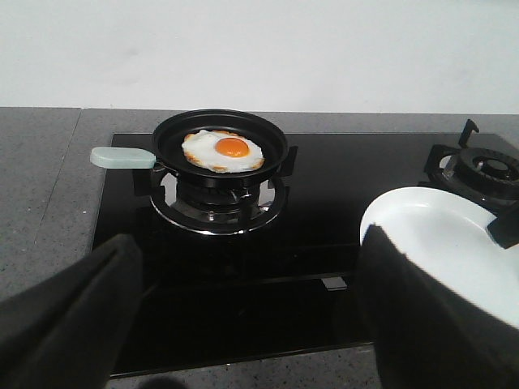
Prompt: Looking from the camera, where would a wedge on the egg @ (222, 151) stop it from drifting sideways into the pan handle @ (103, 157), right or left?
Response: Left.

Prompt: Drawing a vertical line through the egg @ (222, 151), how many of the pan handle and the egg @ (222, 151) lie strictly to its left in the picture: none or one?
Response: One.

